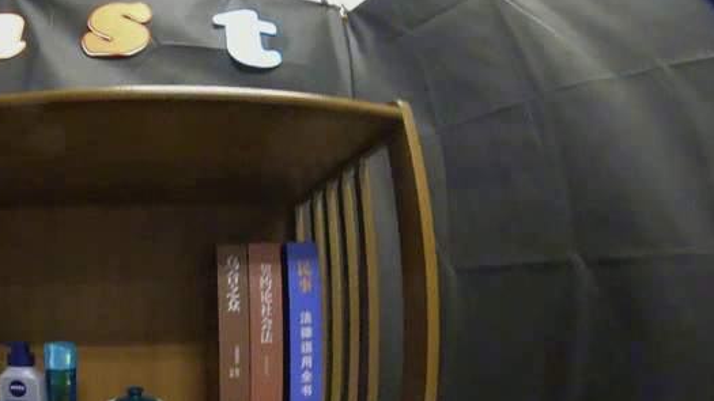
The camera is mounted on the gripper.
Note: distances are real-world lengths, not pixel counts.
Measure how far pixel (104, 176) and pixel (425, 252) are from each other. 0.375 meters
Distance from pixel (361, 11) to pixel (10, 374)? 1.530 meters
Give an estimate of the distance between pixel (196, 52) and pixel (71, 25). 0.374 meters
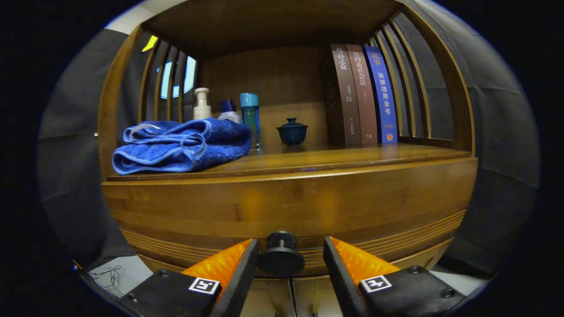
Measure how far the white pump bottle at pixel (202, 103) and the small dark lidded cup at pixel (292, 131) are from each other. 0.230 meters
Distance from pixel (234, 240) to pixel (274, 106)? 0.427 meters
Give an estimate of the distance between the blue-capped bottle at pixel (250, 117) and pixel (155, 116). 0.217 meters
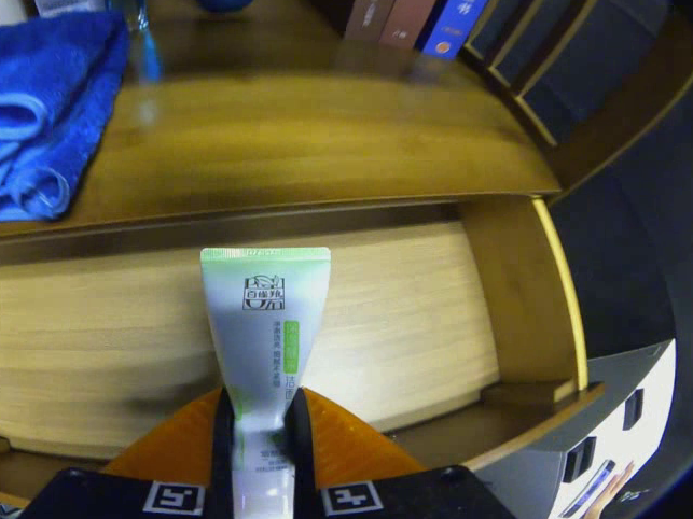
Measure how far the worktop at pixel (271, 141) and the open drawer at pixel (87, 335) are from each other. 0.220 meters
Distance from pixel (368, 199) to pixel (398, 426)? 0.222 meters
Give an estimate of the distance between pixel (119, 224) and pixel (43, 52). 0.126 meters
